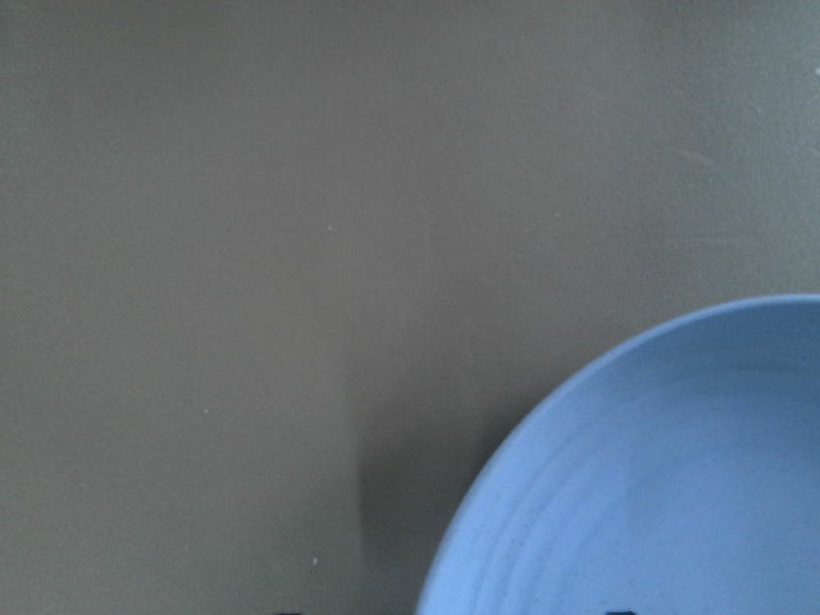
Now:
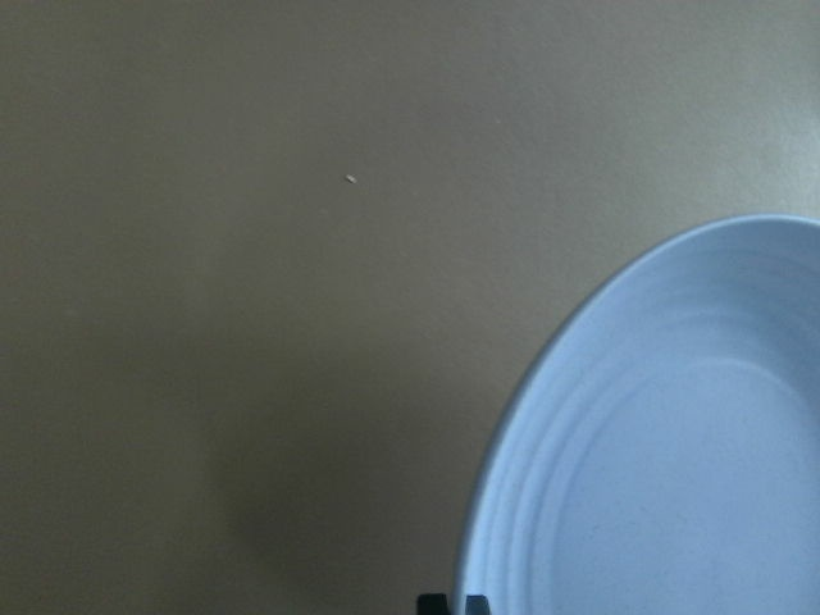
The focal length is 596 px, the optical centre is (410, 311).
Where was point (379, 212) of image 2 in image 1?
out of view
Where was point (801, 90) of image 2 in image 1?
out of view
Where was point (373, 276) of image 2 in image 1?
out of view
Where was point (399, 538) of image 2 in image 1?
out of view
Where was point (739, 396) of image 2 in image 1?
out of view
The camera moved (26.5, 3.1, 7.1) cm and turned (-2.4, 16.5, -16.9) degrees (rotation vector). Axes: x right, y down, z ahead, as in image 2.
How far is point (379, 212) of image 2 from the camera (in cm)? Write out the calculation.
In image 1: out of view, so can't triangulate
Estimated depth ≈ 22.9 cm
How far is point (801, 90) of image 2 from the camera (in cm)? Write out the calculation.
In image 1: out of view, so can't triangulate
Estimated depth ≈ 31.2 cm
